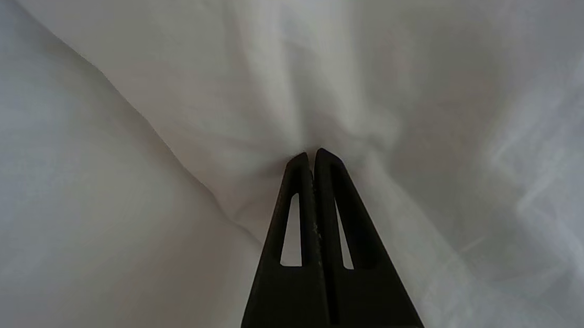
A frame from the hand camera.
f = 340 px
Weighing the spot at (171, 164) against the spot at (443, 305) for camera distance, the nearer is the spot at (171, 164).
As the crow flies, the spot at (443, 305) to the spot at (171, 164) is 13 cm.
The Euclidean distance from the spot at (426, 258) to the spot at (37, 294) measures 14 cm.
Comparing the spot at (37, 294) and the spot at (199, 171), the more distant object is the spot at (199, 171).
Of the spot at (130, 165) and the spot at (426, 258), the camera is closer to the spot at (130, 165).
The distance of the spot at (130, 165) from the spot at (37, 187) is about 3 cm.
